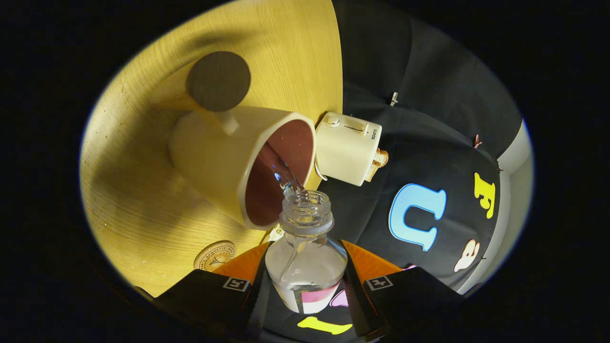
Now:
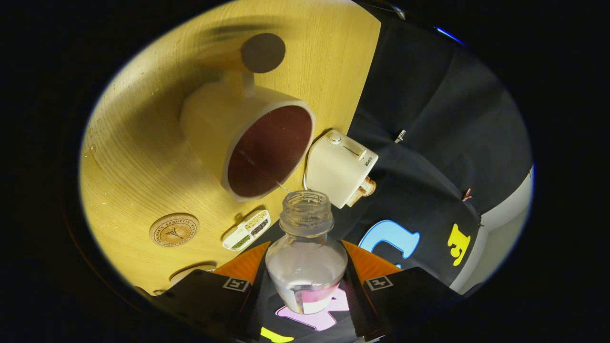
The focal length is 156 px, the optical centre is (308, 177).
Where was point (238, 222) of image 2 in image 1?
[269, 230]
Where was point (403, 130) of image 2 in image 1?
[395, 93]
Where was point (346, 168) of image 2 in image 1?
[354, 147]
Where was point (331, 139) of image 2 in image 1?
[330, 123]
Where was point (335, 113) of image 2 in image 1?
[325, 96]
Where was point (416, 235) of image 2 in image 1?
[442, 193]
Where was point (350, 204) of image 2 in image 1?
[368, 179]
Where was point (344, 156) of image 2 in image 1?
[348, 135]
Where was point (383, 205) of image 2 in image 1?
[400, 170]
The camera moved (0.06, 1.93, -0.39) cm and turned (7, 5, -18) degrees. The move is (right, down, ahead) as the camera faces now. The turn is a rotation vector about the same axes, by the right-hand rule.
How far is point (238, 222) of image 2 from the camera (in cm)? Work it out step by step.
Match in image 1: (269, 230)
Lens distortion: too large to triangulate
Estimated depth ≈ 34.4 cm
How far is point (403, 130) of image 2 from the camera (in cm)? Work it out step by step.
Match in image 1: (395, 93)
Lens distortion: too large to triangulate
Estimated depth ≈ 86.2 cm
